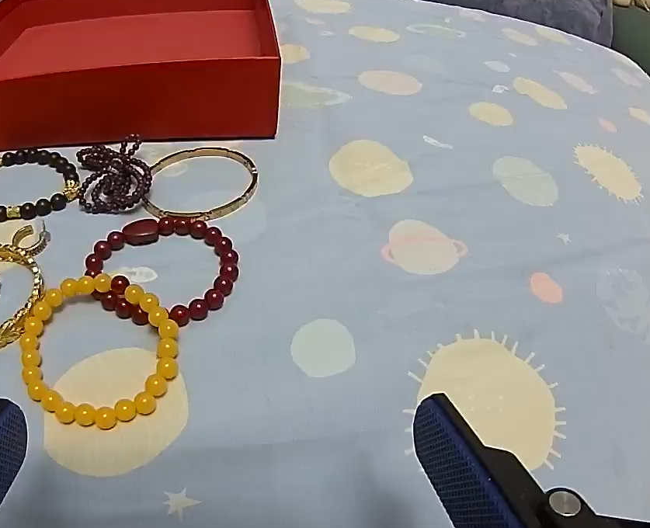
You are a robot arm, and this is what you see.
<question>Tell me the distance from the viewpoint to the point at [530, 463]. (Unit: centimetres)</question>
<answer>I'd estimate 15.8 centimetres.</answer>
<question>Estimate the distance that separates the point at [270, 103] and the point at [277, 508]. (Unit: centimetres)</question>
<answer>They're about 20.1 centimetres apart.</answer>
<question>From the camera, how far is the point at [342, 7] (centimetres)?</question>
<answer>I'd say 46.4 centimetres.</answer>
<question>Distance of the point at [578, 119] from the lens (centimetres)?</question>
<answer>Looks like 36.3 centimetres.</answer>
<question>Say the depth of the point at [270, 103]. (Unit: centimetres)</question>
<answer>It's 25.2 centimetres away.</answer>
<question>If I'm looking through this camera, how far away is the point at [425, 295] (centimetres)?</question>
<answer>Maybe 20.5 centimetres.</answer>
